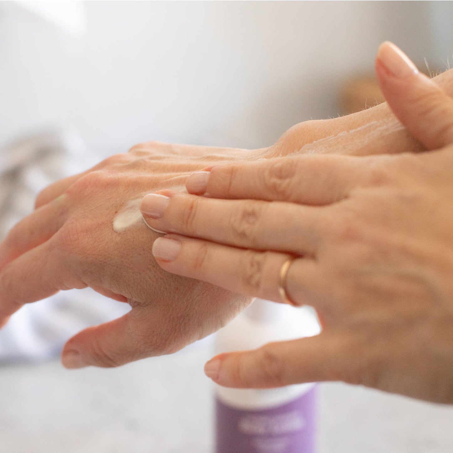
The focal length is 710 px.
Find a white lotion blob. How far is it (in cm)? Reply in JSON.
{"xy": [132, 215], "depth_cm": 35.9}
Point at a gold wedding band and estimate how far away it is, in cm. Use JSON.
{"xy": [284, 281], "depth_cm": 28.4}
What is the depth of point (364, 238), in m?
0.268
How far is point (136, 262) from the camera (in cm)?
34.5
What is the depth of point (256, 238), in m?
0.296
